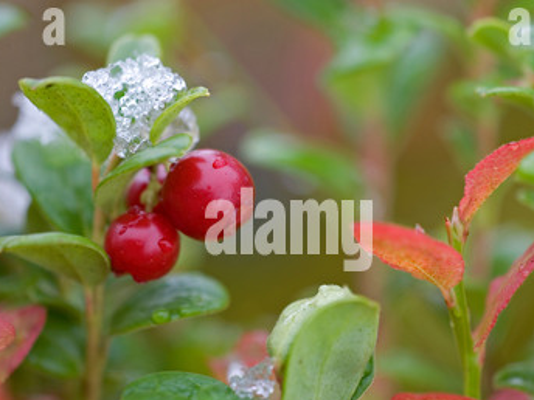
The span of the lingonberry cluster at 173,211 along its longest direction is 0.6 in.
